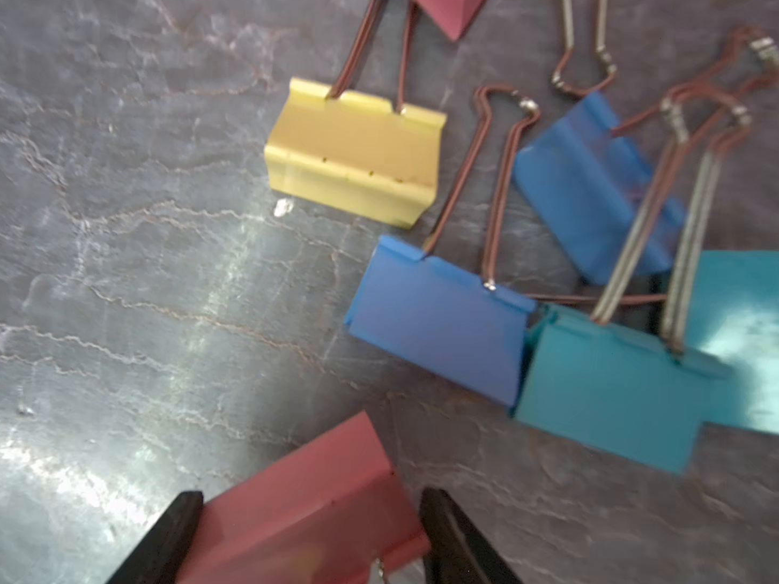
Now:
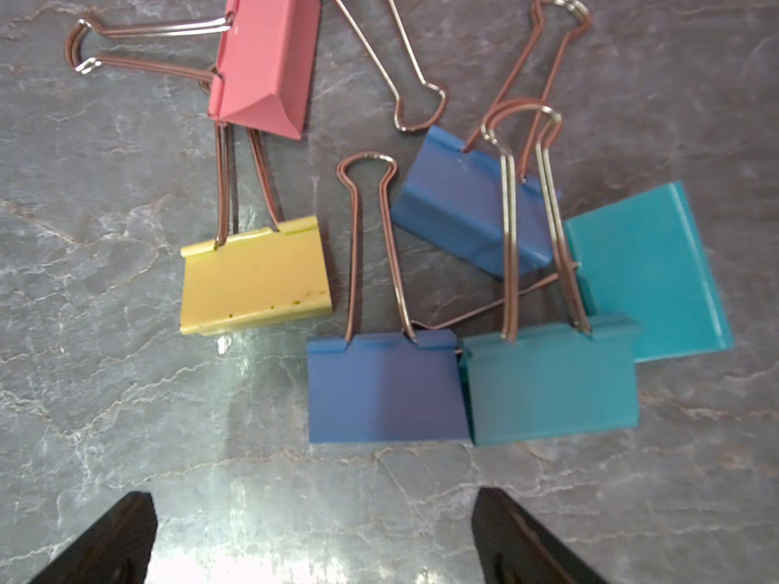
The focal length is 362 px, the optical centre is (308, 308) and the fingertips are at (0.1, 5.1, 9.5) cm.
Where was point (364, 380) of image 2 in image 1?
[425, 300]
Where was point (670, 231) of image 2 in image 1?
out of view
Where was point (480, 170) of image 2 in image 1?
[617, 161]
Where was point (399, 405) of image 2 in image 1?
[450, 340]
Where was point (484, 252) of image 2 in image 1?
[596, 236]
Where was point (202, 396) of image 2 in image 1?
[236, 249]
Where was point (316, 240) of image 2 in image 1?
[435, 139]
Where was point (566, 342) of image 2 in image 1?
[652, 356]
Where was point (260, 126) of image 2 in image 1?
[429, 8]
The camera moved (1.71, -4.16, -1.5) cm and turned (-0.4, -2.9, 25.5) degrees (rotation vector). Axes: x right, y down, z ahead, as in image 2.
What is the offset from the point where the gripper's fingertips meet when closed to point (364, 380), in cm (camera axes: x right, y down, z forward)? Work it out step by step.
In image 1: (425, 300)
Lens distortion: small
Corrected for the turn = (425, 300) rotated by (0.4, 2.9, -25.5) degrees = (429, 243)
Shift in y = 243 - 380 = -137 px
Pixels from centre = 243 - 308 = -65 px
Depth = (focal length * move down - pixels from centre * move ahead) / shift = (362 * (-4.16) - (-65) * (-1.5)) / (-137) = (-1505.92 - 97.5) / (-137) = -1603.42 / (-137) = 11.7 cm
Right of the camera = (x - centre x) * depth / focal length = (364 - 308) * 11.7 / 362 = 1.8 cm
Down from the camera = (y - centre y) * depth / focal length = (380 - 308) * 11.7 / 362 = 2.3 cm
Offset = (right, down, depth) - fingertips = (1.8, 2.3, 11.7) - (0.1, 5.1, 9.5) = (1.7, -2.8, 2.2) cm
Would closing now pinch that exact spot? no
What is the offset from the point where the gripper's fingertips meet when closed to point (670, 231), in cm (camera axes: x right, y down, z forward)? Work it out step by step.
In image 1: out of view, so can't triangulate
Depth ~ 11.4 cm
Right of the camera ~ 11.5 cm
Down from the camera ~ -2.3 cm
Offset = (right, down, depth) - fingertips = (11.5, -2.3, 11.4) - (0.1, 5.1, 9.5) = (11.4, -7.4, 1.9) cm
Would closing now pinch that exact spot? no
